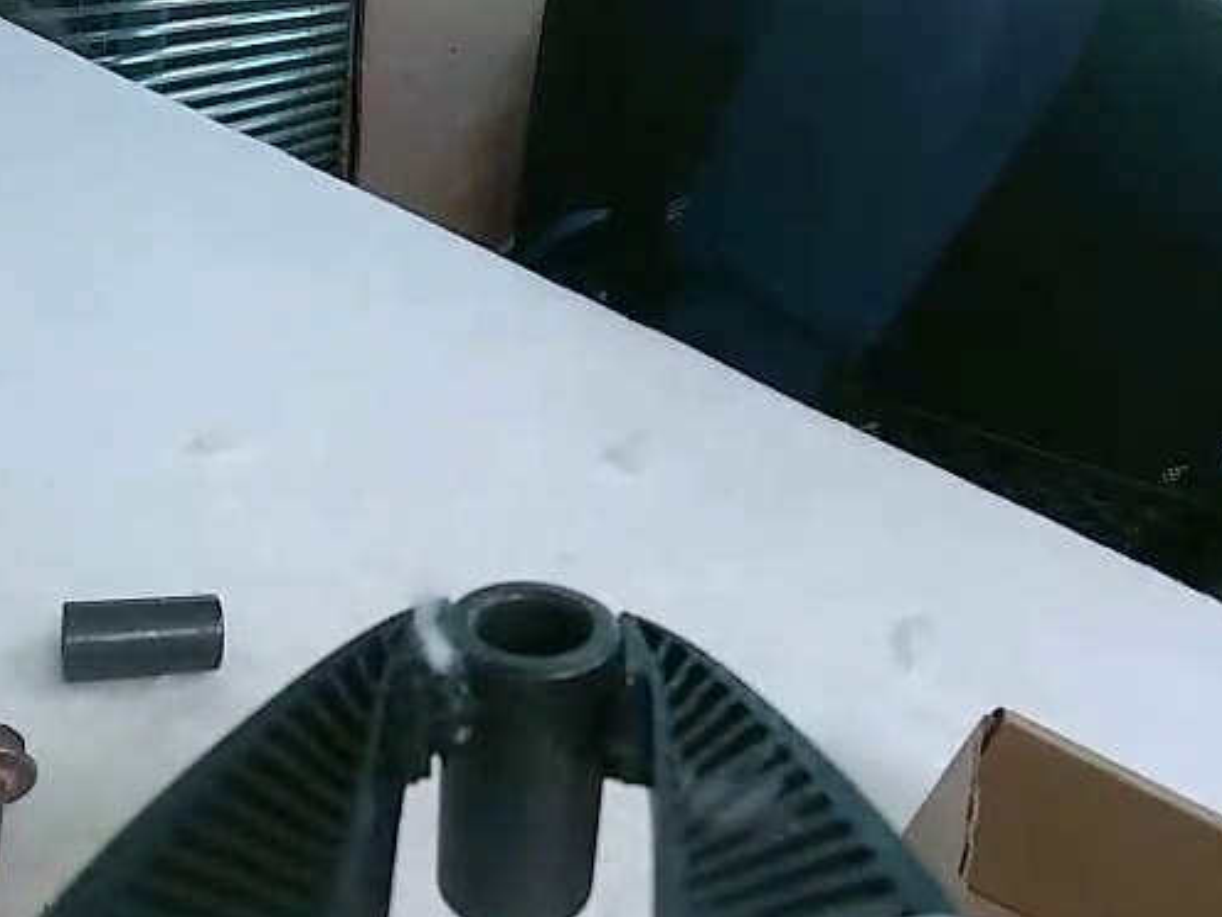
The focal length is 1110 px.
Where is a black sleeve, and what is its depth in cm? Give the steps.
Position in the image: (526, 750)
Edges: (442, 758), (617, 758)
Span in pixels = 617 − 442 = 175 px
Real span ≈ 2.0 cm
Distance from the camera = focal length × real span ÷ span in pixels = 1110 × 2.0 ÷ 175 = 12.7 cm
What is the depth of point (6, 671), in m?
0.28
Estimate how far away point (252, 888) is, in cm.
9.0
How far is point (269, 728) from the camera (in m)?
0.11
